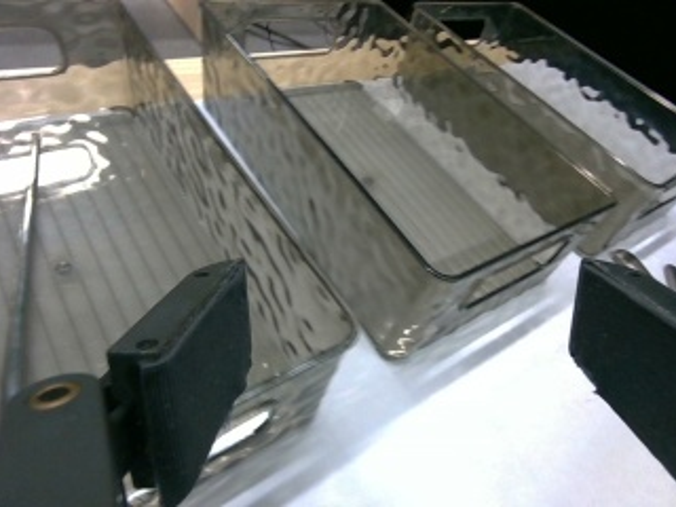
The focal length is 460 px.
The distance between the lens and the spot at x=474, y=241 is 32.3cm.
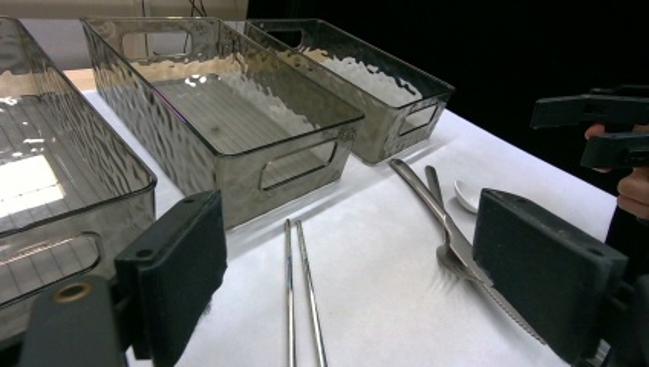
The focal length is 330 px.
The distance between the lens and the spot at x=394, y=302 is 25.3cm.
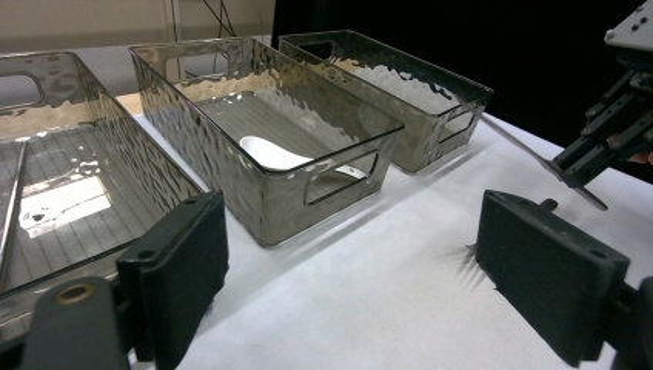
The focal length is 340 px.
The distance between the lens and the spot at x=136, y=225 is 26.0cm.
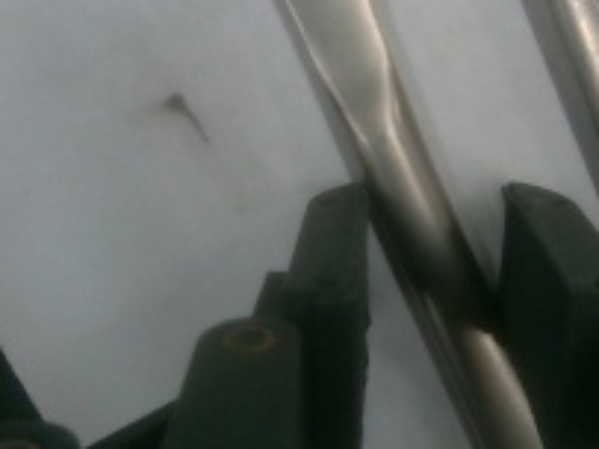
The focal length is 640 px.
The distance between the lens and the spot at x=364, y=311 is 7.7cm.
